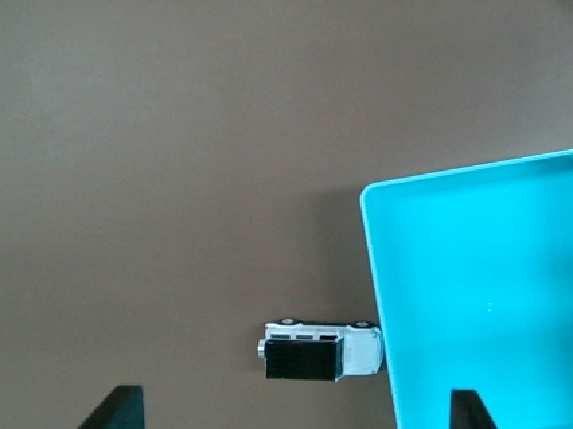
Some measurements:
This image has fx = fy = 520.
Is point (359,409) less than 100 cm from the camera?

Yes

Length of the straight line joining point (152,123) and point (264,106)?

12.0 cm

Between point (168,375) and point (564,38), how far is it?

56.3 cm

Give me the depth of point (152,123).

56.7 cm

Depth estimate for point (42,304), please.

60.4 cm

